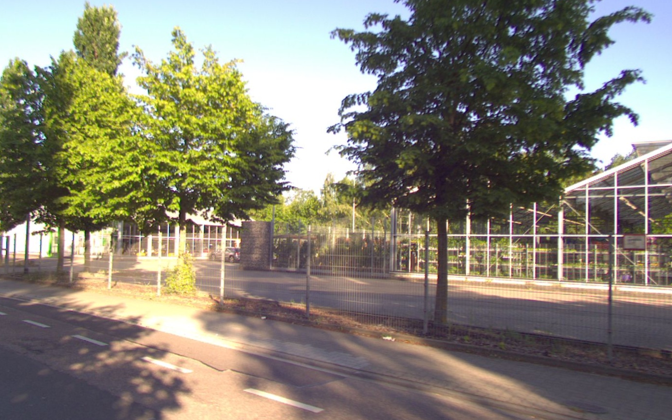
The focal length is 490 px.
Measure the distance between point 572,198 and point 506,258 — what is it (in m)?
15.1

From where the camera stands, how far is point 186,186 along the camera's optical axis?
12.3m

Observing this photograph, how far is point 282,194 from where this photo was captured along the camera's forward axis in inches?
558

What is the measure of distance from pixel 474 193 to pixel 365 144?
197cm

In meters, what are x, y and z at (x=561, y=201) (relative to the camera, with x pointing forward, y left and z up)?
(7.75, -3.37, 0.11)

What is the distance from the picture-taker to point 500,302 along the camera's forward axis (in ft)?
45.4

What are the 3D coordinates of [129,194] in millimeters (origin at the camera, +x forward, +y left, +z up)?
(11369, 5014, 370)

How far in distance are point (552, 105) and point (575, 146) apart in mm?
1055

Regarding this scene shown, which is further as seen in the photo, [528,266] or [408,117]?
[528,266]

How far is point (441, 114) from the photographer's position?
7.61 metres

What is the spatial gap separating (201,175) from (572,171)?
741cm

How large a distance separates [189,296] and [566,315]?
8.38m

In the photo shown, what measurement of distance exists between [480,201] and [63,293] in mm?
9868

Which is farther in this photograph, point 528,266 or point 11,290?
point 528,266

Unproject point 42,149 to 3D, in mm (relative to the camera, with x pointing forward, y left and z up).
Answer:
(15239, 9720, 1975)

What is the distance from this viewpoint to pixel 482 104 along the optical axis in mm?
8073

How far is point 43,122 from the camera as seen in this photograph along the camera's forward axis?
1569cm

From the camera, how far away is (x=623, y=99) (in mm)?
8222

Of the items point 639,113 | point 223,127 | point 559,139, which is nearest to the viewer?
point 639,113

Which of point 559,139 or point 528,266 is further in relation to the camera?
point 528,266

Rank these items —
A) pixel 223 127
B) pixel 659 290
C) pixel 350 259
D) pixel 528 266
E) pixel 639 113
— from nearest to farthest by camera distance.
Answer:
pixel 639 113 → pixel 223 127 → pixel 659 290 → pixel 528 266 → pixel 350 259

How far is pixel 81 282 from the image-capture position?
14149mm

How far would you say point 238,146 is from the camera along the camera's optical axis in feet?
37.6
